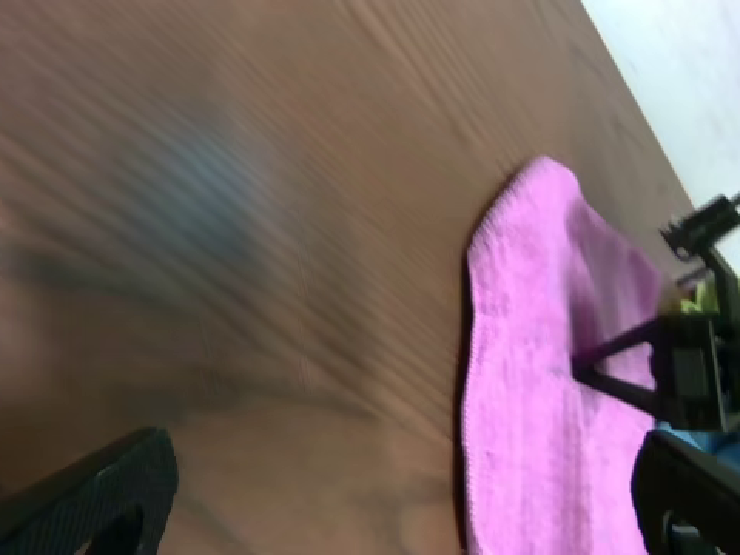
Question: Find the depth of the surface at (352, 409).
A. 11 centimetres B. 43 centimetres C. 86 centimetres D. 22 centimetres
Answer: D.

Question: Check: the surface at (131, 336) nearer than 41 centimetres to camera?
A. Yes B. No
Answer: A.

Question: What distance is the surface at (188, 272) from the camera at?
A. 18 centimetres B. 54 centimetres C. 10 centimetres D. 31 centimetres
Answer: A.

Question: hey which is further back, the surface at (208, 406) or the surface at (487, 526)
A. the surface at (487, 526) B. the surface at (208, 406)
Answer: A.

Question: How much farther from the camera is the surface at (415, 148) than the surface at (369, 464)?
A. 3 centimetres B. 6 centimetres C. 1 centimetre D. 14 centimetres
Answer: B.

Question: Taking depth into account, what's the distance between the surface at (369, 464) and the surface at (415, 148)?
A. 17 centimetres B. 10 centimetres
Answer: A.

